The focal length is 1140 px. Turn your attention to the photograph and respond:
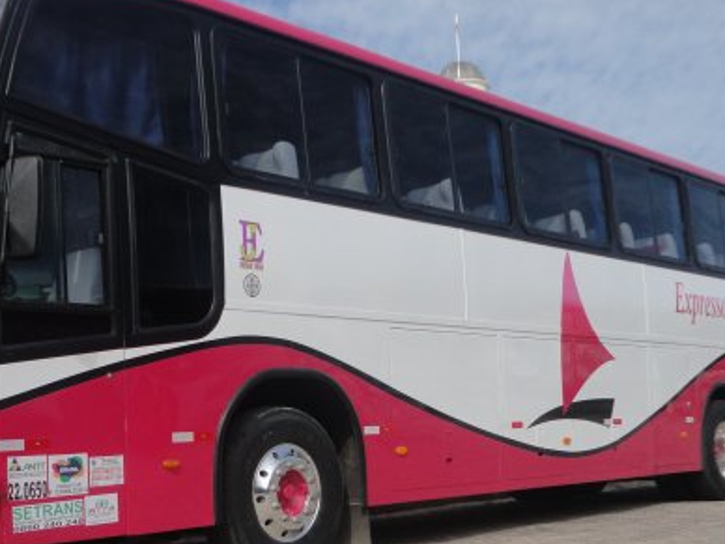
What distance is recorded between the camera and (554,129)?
36.6ft

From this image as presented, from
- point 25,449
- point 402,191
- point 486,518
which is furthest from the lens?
point 486,518

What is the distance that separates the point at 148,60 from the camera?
7022 millimetres

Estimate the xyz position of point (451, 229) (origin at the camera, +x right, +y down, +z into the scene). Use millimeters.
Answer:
(721, -351, 9360)

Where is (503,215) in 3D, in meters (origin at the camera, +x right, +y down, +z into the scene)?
(1.23, -0.49, 10.08)

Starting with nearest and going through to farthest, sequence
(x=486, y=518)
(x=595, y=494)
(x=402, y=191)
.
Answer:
1. (x=402, y=191)
2. (x=486, y=518)
3. (x=595, y=494)

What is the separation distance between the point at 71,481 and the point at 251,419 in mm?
1496

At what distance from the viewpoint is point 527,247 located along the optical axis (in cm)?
1029

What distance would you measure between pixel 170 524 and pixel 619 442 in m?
5.98

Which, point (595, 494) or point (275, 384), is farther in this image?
point (595, 494)

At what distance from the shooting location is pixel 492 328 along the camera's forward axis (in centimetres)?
972

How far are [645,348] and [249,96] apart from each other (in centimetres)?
598

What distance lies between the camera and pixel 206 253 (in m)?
7.12

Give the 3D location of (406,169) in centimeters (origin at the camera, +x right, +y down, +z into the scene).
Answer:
(34, -81, 899)

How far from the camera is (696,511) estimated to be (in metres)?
12.0

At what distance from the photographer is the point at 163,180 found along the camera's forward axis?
6.94m

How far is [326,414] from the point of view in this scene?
8.10 metres

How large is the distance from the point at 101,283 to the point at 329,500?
7.74ft

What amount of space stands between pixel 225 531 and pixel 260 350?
46.4 inches

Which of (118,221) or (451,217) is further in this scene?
(451,217)

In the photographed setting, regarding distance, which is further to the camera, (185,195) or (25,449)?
(185,195)

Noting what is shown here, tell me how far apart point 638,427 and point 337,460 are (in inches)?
191

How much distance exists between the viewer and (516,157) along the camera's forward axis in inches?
412
